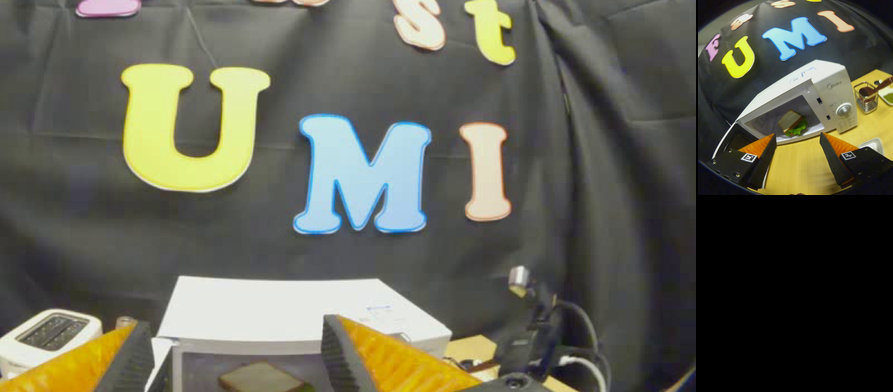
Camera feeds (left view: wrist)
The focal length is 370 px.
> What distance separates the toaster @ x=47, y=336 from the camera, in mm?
Approximately 388mm.
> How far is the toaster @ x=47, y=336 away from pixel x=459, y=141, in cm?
Approximately 107.7cm.
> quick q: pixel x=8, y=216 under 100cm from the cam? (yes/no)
Yes
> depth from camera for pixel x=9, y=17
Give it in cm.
Its depth is about 49.1cm.
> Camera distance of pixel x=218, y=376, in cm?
It's 58.5cm away.
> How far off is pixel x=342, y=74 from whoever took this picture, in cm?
Pixel x=342, y=74 sits about 86.6cm away.
